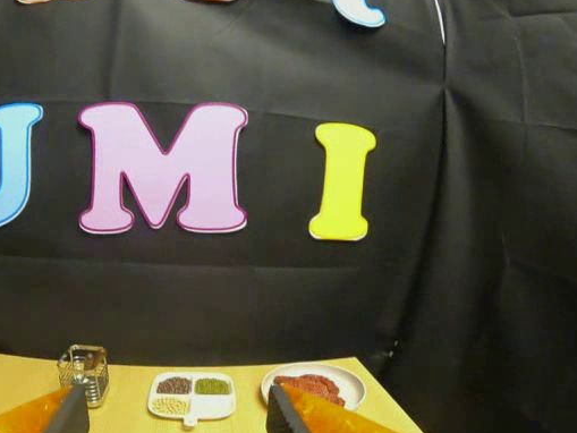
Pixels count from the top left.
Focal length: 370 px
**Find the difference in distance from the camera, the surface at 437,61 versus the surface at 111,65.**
about 291 mm

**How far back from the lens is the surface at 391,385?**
about 1014 mm

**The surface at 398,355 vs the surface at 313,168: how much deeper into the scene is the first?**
about 165 mm

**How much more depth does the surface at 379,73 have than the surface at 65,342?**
about 218 mm

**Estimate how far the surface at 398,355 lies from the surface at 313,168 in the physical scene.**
about 679 mm

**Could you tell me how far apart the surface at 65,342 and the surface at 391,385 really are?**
about 943 mm

